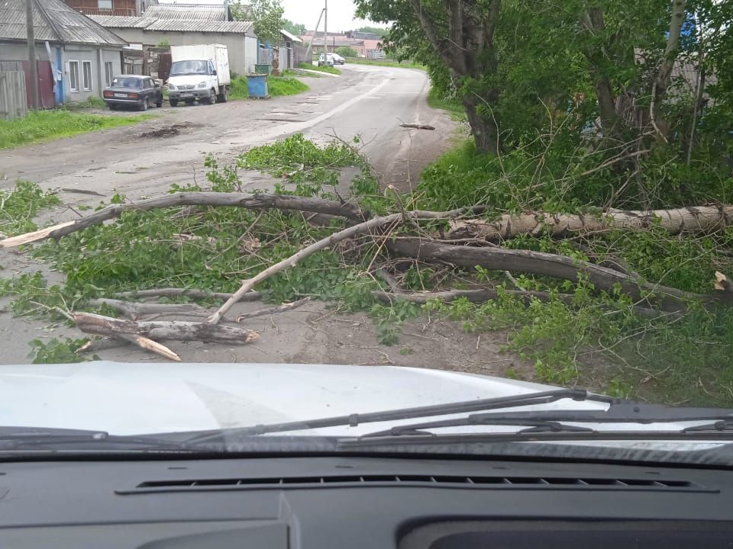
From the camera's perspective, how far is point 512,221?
794 centimetres

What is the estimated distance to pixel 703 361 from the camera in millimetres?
5967

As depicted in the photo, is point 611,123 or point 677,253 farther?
point 611,123

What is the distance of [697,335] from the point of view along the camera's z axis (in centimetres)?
633

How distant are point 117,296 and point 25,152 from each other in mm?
13107

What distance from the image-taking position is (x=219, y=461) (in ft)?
7.25

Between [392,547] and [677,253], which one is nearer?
[392,547]

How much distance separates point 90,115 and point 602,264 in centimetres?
2260

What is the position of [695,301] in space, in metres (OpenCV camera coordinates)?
(2.75, 0.23, 6.51)

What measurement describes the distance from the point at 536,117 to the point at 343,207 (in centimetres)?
451

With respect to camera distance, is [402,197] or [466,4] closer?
[402,197]

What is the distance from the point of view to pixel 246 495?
1.91 metres

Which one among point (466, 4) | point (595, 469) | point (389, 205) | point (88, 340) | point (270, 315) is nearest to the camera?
point (595, 469)

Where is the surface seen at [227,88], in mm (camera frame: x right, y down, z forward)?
(-6466, -8663, 36150)

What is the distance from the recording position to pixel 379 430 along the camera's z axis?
2.48 metres

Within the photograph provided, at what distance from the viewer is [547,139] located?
10.2 meters

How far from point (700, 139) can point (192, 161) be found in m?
10.6

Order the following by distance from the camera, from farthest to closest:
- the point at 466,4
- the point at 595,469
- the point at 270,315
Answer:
1. the point at 466,4
2. the point at 270,315
3. the point at 595,469

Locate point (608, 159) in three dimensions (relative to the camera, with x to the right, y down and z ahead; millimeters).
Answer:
(2966, -1410, 9565)

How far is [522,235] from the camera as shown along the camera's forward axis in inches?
310

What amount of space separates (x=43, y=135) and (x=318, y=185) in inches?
568

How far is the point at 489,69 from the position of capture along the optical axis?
12088 millimetres

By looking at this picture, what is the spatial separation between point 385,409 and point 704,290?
5.10 m
